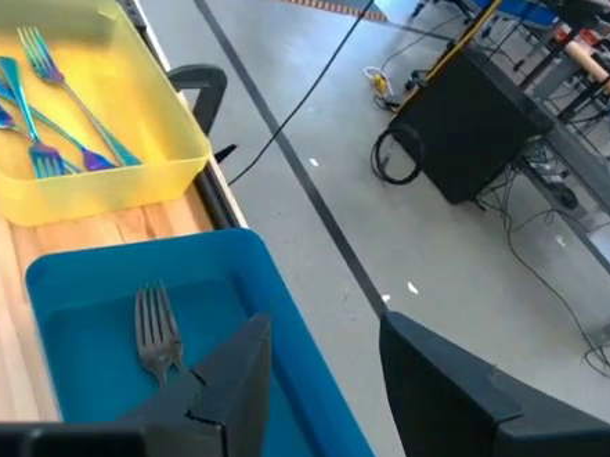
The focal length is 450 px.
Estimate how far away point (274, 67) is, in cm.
238.7
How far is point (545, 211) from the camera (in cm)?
275.3
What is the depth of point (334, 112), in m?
2.38
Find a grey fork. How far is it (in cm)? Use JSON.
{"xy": [155, 333], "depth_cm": 36.5}
